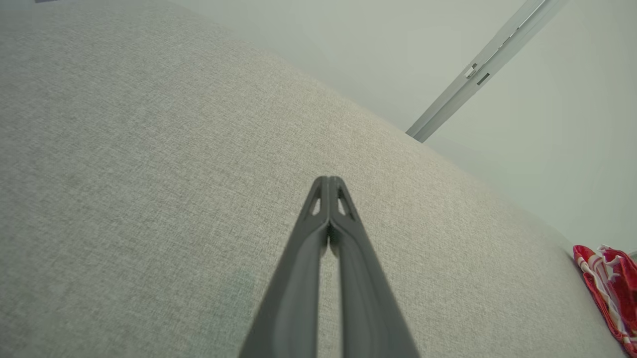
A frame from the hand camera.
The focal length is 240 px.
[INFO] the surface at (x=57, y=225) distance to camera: 12.2 cm
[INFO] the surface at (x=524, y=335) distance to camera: 22.9 cm
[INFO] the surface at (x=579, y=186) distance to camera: 75.2 cm
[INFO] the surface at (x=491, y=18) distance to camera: 53.8 cm
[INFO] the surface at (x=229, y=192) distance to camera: 17.9 cm
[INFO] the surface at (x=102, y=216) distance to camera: 13.4 cm
